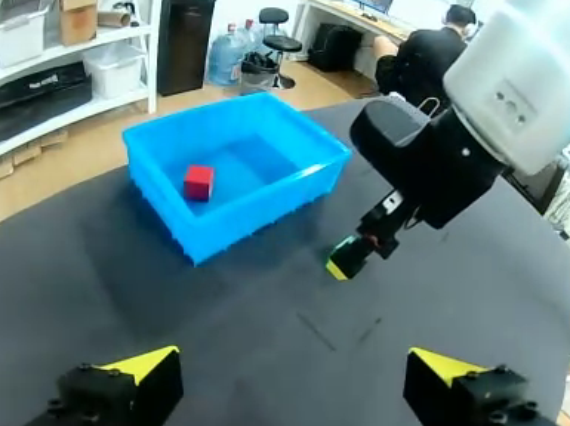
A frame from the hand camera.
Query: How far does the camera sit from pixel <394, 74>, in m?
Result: 1.720 meters
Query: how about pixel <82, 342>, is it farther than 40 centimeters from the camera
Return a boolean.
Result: false
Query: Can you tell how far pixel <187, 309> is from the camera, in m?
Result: 0.268 meters
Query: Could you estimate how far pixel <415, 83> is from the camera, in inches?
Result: 65.9 inches
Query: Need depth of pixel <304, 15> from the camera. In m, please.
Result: 2.394 meters
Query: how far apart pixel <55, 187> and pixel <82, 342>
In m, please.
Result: 1.338 meters
